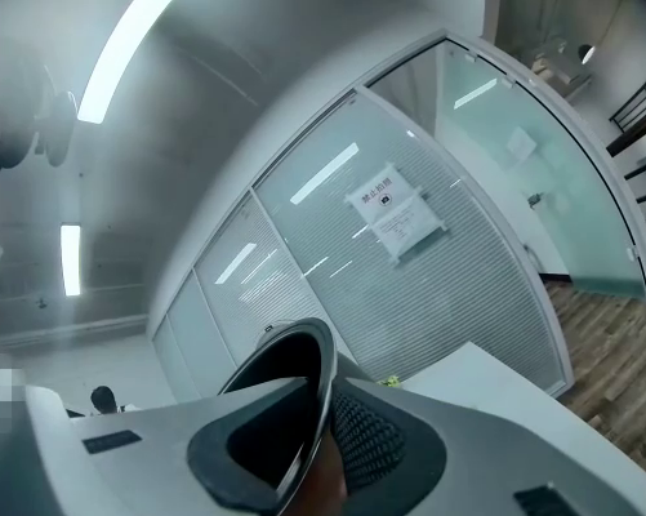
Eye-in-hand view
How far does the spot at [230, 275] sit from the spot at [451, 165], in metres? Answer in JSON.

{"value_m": 1.801}

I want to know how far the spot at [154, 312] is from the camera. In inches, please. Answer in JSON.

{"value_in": 95.5}

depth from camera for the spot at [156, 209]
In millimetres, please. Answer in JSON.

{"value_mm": 2079}

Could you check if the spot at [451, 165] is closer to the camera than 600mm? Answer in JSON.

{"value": false}

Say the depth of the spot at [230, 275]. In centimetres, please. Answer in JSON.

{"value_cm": 162.0}

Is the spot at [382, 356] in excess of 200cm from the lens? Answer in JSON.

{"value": false}

